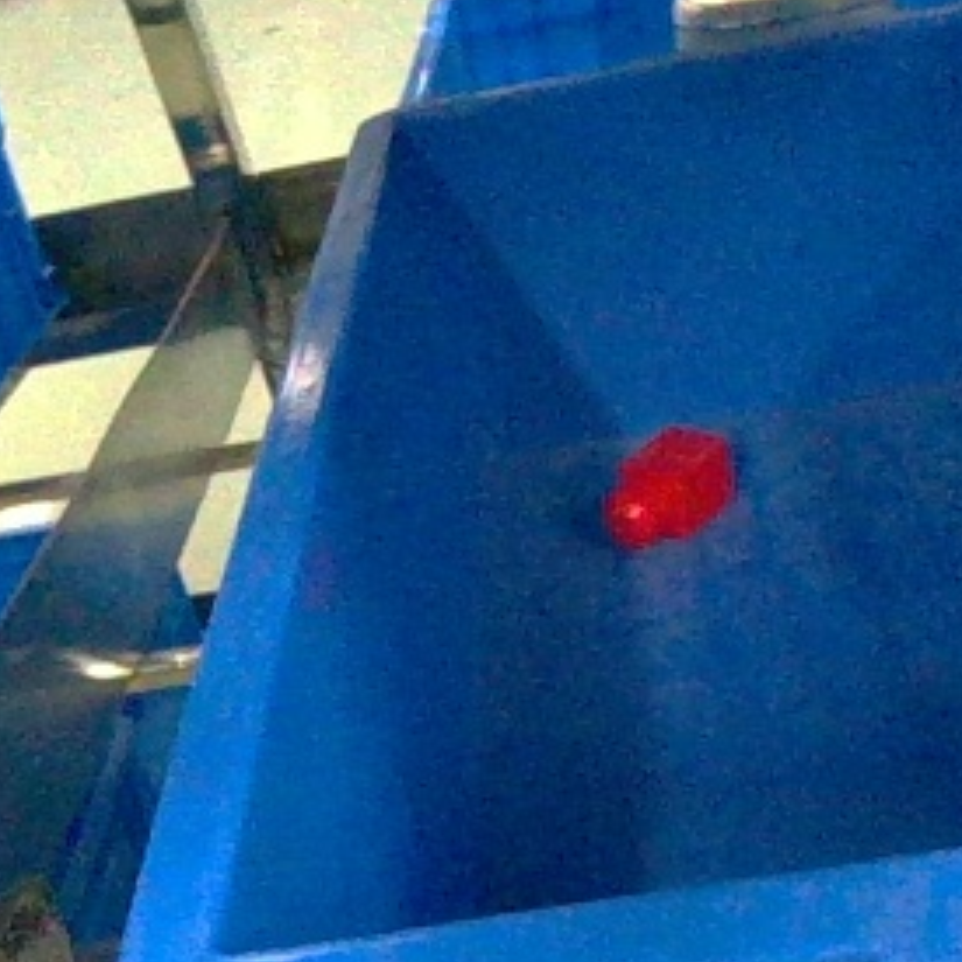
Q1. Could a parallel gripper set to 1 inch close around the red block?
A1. no

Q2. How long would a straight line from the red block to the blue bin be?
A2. Looks like 16.4 inches.

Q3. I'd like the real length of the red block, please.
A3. Somewhere around 2.5 inches.

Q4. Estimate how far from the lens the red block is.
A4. It's roughly 23.7 inches from the lens.

